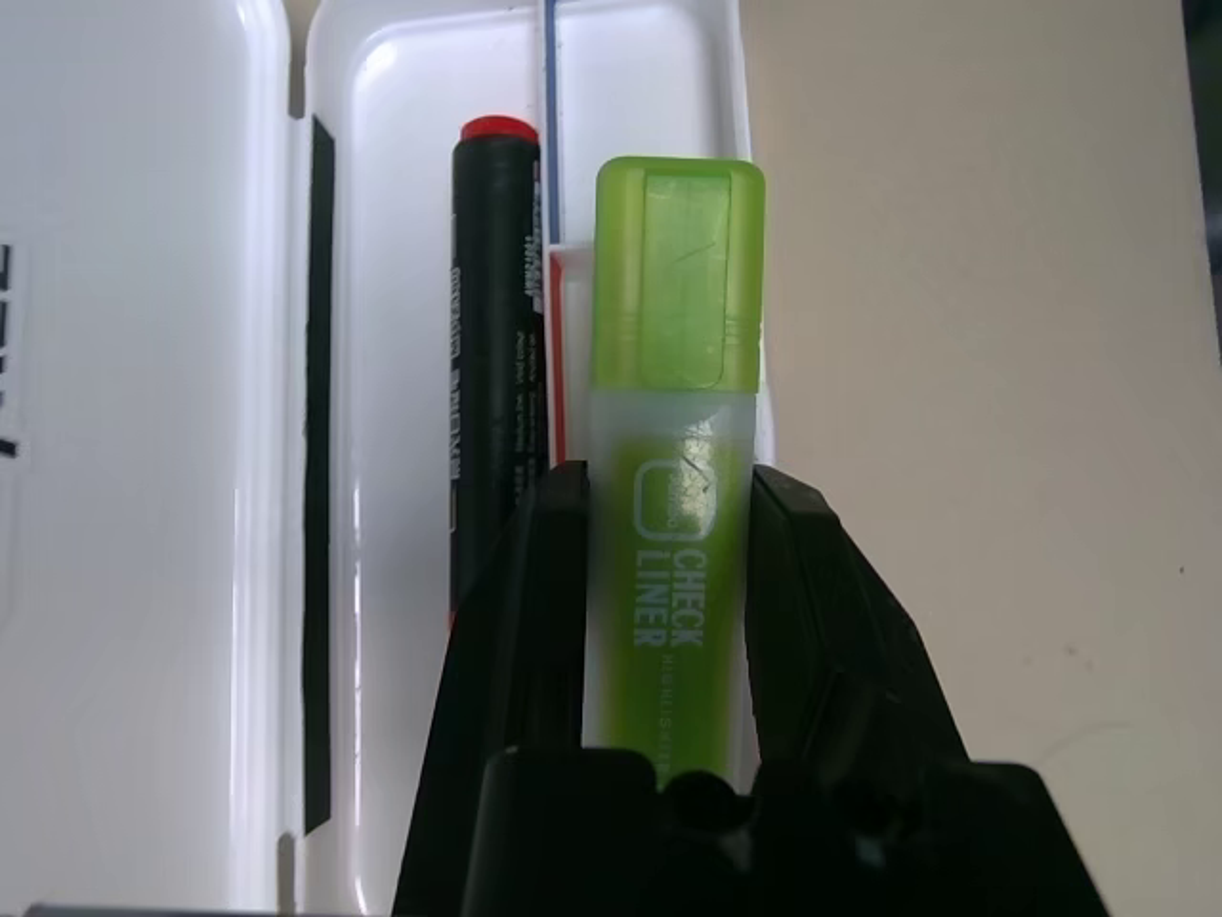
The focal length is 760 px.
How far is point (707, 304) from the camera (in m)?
0.106
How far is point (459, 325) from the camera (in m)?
0.141
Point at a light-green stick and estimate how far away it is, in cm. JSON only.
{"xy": [676, 411], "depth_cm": 10.5}
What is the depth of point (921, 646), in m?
0.081
